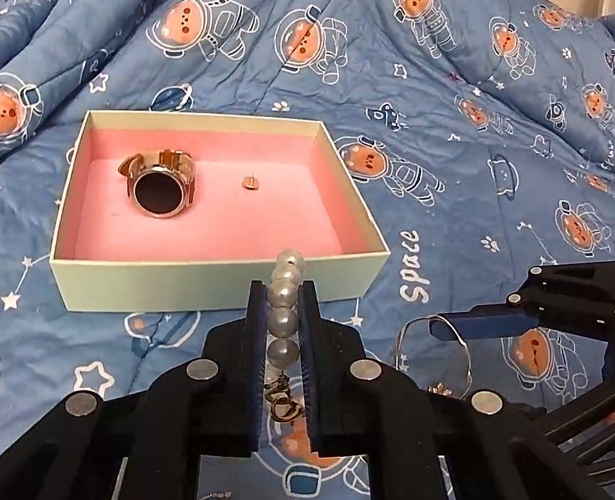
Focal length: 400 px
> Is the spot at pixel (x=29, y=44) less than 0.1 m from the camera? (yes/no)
No
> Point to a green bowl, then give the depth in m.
There isn't a green bowl in this view.
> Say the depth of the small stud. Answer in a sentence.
In camera coordinates, the small stud has a depth of 0.320 m.
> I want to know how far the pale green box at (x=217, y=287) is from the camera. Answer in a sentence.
The pale green box at (x=217, y=287) is at a depth of 0.220 m.
